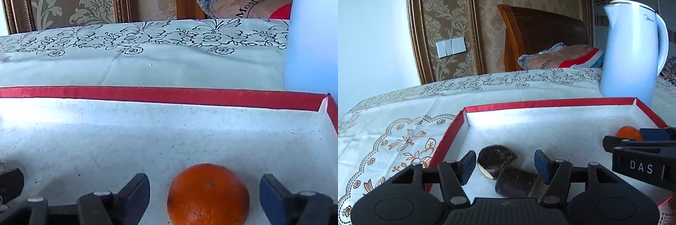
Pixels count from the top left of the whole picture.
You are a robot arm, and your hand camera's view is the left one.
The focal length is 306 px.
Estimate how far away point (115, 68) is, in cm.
35.8
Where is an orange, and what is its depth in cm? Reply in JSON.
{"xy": [208, 202], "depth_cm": 14.3}
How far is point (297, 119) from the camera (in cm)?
23.2
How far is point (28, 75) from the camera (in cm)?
35.3
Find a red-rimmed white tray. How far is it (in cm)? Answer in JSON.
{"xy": [156, 96], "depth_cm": 23.9}
